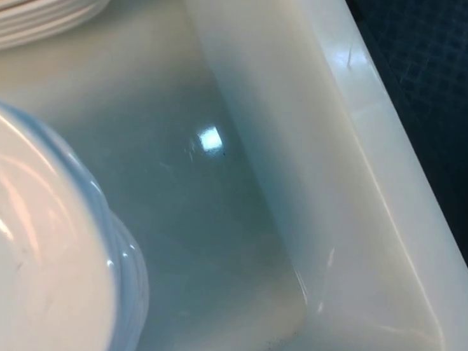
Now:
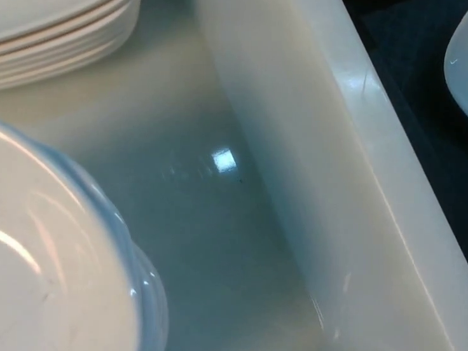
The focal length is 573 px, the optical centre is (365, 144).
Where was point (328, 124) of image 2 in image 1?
[314, 95]
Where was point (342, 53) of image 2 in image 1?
[330, 22]
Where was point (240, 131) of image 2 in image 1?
[224, 105]
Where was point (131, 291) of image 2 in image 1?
[108, 262]
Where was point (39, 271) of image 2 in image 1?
[12, 239]
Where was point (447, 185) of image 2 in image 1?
[434, 162]
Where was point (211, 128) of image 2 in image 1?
[194, 99]
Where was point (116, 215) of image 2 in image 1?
[93, 184]
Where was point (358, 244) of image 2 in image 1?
[343, 218]
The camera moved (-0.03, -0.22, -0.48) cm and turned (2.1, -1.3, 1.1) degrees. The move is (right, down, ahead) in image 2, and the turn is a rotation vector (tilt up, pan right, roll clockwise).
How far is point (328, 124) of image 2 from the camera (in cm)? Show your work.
In image 1: (314, 95)
Lens distortion: small
With the camera's turn undone = (314, 95) rotated by (-2.1, 1.3, -1.1) degrees = (326, 117)
Shift in y = 117 - 124 = -7 px, too small to triangulate
Depth ~ 21.9 cm
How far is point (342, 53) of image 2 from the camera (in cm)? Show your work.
In image 1: (330, 22)
Lens distortion: small
With the camera's turn undone = (330, 22) rotated by (-2.1, 1.3, -1.1) degrees = (341, 44)
Shift in y = 44 - 53 = -9 px, too small to triangulate
Depth ~ 20.8 cm
